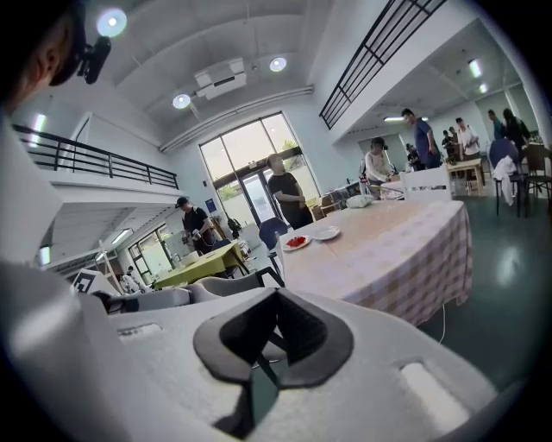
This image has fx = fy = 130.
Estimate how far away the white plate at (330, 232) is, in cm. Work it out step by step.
True size ≈ 12.0 cm
Edges: (313, 238), (339, 229)
Size in the image = √((339 - 313)² + (238 - 229)²) = 28 px
Depth = focal length · true size / size in the image = 130 · 12.0 / 28 = 55.7 cm
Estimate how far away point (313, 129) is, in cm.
426.5
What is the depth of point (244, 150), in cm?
432.7
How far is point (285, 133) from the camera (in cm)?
450.2
